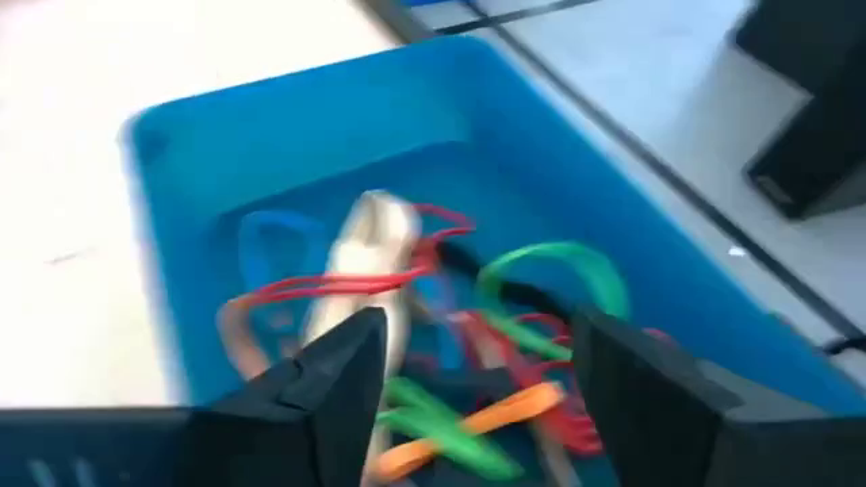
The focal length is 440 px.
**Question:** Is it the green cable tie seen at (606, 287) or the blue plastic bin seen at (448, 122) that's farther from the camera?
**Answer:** The blue plastic bin.

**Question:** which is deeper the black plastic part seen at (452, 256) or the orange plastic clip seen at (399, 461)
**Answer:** The black plastic part.

